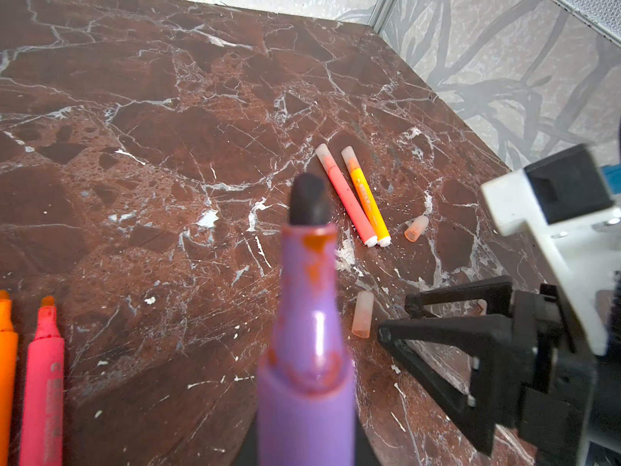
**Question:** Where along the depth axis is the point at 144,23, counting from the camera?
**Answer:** The distance between the camera and the point at 144,23 comes out to 13.4 inches.

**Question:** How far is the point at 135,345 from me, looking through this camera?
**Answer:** Looking through the camera, the point at 135,345 is about 6.7 inches away.

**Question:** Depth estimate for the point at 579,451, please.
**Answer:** From the lens, the point at 579,451 is about 4.6 inches away.

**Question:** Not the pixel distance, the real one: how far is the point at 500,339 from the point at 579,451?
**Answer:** The point at 500,339 and the point at 579,451 are 1.9 inches apart.

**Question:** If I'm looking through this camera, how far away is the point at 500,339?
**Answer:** The distance between the lens and the point at 500,339 is 5.1 inches.

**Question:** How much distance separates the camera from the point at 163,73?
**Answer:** The point at 163,73 has a depth from the camera of 12.1 inches.

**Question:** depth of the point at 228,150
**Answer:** The range from the camera to the point at 228,150 is 11.2 inches.

